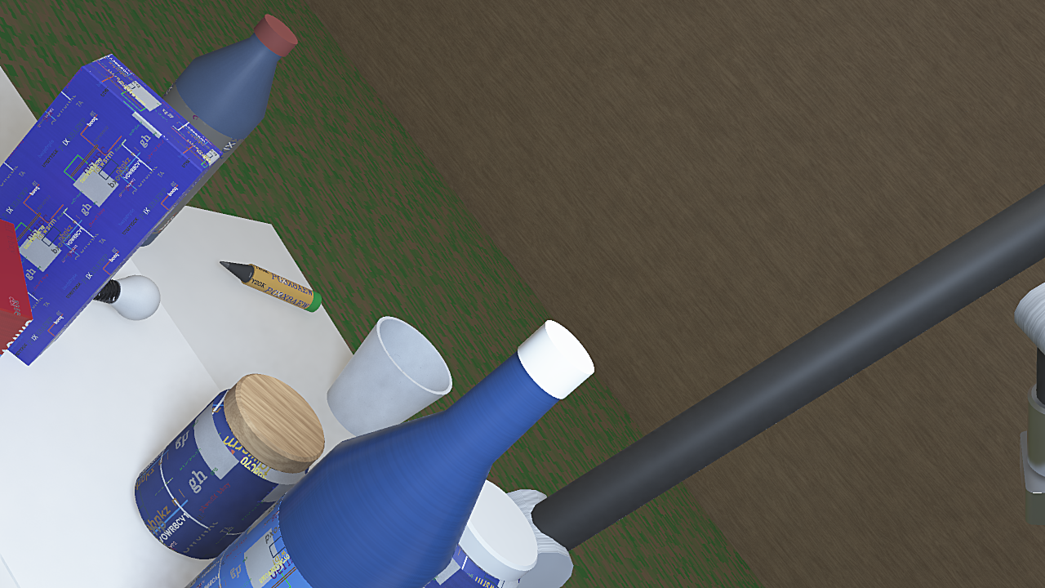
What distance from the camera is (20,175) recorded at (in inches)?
24.77

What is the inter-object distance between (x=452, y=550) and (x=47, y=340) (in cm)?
31.8

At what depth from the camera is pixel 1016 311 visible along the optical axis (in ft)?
2.918

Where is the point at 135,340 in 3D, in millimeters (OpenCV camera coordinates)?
(-272, 32, 775)

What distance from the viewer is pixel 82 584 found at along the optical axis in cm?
59.2

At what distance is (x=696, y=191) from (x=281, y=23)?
9.927 feet

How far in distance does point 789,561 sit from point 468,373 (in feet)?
4.405

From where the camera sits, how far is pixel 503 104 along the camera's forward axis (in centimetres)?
402.5

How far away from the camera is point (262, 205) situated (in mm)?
2824

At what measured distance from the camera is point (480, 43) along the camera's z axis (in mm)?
4061

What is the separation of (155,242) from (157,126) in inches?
11.27

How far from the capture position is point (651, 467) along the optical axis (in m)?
0.743

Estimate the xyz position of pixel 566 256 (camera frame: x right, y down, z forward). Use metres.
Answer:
(0.156, -0.135, 3.927)

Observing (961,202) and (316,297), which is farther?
(961,202)

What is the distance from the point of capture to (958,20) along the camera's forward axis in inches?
134.25

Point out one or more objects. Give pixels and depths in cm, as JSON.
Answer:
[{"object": "cup", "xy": [383, 384], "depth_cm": 87.8}, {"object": "box", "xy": [93, 190], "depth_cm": 63.0}]

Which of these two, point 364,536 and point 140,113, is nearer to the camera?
point 364,536

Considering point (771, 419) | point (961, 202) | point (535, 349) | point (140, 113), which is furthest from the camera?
point (961, 202)
